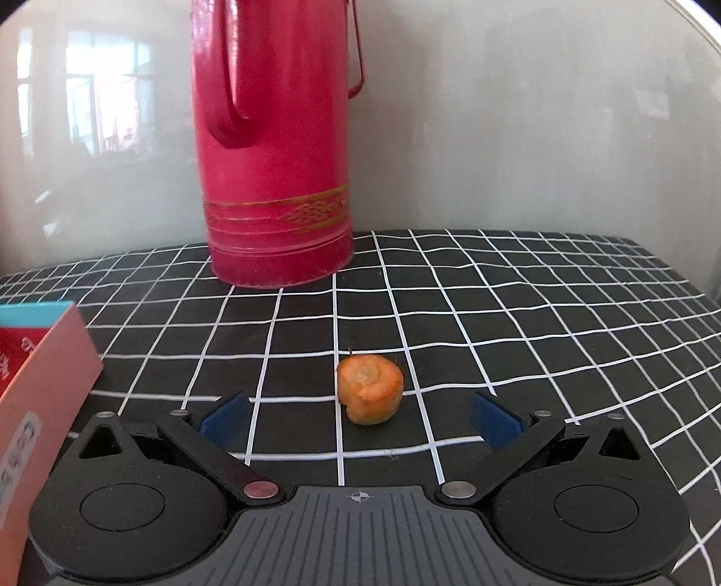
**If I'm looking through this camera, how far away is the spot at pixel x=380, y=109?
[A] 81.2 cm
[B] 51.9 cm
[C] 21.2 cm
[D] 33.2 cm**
[D] 33.2 cm

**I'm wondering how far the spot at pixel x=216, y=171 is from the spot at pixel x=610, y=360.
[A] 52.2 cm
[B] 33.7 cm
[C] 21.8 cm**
[B] 33.7 cm

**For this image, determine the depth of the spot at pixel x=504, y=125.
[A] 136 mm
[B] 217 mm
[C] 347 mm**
[C] 347 mm

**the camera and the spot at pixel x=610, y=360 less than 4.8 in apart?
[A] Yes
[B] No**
[B] No

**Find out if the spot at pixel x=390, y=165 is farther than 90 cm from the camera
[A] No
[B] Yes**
[A] No

